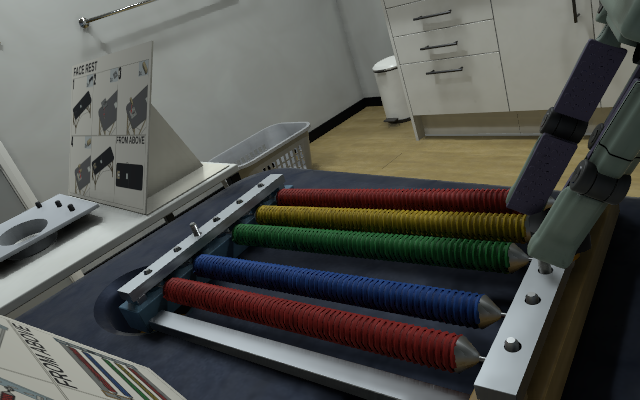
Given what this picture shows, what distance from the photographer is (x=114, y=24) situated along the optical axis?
8.077 ft

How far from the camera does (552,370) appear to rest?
0.304m

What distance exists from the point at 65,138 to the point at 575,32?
2261mm

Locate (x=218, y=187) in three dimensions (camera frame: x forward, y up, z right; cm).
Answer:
(294.7, 7.3, -59.5)

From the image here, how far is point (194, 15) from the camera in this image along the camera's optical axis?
274.7 centimetres

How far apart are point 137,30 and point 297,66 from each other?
106.7 centimetres

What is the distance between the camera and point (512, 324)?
319mm

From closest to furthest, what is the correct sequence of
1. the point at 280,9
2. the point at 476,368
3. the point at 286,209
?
the point at 476,368
the point at 286,209
the point at 280,9

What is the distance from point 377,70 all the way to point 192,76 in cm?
109.6

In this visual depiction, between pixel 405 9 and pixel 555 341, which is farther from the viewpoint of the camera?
pixel 405 9

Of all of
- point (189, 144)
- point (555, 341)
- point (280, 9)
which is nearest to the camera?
point (555, 341)

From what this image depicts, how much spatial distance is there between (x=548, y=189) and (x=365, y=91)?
3.518 metres

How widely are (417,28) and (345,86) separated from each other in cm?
118.4

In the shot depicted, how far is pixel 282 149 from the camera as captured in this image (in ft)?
8.806

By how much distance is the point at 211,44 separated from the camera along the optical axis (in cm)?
283.3

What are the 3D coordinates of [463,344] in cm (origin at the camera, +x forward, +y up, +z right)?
(32.8, -9.4, 9.4)

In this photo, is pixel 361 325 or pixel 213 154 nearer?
pixel 361 325

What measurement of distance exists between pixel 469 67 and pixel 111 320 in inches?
83.67

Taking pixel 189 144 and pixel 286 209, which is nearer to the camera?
pixel 286 209

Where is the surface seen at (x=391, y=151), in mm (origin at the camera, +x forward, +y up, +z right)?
(2790, 269, 397)

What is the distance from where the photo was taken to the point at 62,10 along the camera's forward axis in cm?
229.9

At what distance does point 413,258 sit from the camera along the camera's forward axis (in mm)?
452

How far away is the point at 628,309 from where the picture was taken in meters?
0.364
